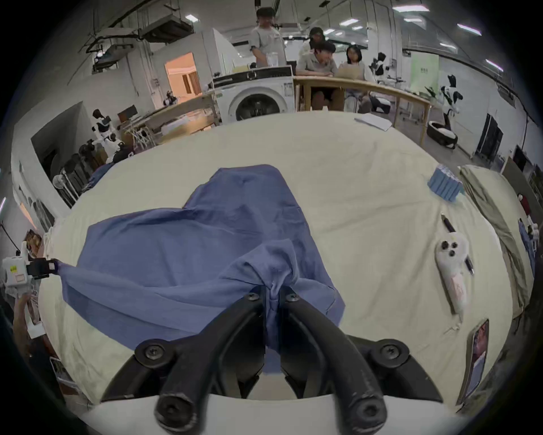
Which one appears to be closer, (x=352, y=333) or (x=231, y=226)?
(x=352, y=333)

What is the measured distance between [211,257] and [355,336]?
0.694 feet

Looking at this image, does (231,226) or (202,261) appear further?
(231,226)

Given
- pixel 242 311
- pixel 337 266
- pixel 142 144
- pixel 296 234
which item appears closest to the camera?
pixel 242 311

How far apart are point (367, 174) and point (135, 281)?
50.3 cm

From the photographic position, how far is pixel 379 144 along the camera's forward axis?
1.347ft

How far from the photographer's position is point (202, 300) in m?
0.149

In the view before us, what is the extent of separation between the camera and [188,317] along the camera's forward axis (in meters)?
0.143

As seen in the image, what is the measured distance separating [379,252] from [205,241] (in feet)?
0.847

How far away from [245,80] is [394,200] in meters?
1.189

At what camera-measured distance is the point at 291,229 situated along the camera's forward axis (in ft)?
0.737

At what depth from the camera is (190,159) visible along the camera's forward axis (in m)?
0.464

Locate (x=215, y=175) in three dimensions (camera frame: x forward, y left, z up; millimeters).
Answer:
(287, 107, 79)

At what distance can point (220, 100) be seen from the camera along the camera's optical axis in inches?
37.64

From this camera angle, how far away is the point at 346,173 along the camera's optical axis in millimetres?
317

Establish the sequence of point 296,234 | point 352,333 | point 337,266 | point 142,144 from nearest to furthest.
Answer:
point 352,333 → point 337,266 → point 296,234 → point 142,144

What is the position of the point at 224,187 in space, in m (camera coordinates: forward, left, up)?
(0.270, 0.082, 0.052)

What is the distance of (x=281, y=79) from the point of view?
870mm

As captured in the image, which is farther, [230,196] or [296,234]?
[230,196]

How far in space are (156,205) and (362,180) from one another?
1.559ft

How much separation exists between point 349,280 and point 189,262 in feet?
0.726

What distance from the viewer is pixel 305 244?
0.673 feet

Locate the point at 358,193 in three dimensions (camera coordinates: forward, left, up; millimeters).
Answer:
(274, -164, 45)
